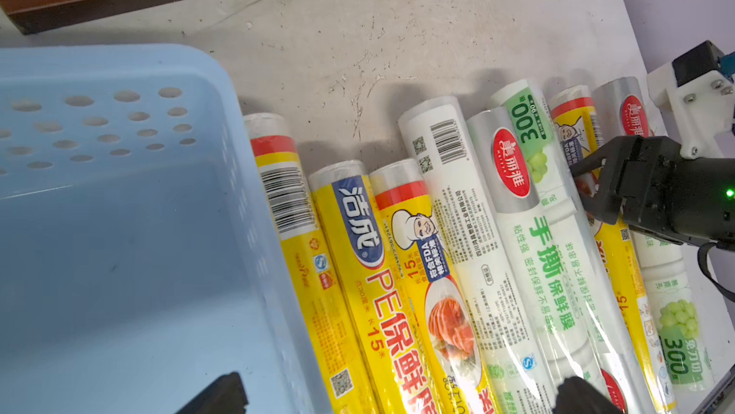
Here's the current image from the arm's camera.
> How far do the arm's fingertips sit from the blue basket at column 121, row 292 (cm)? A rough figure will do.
17 cm
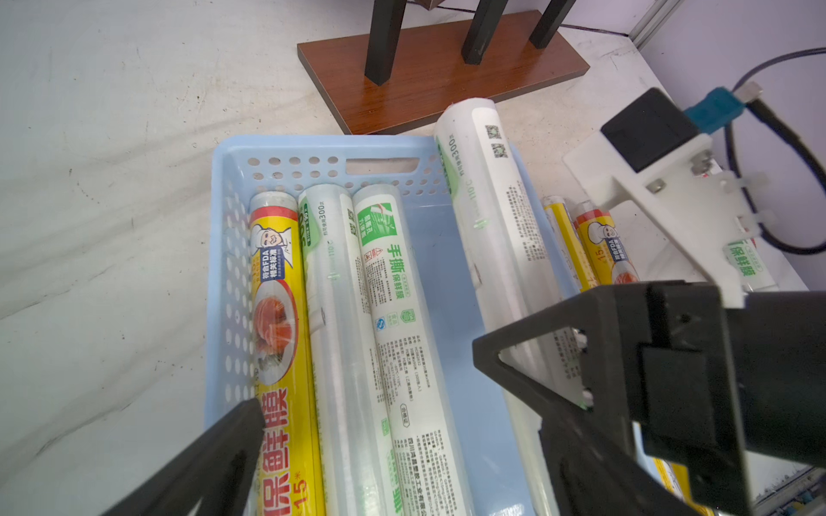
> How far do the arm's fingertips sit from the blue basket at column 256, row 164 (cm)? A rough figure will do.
21 cm
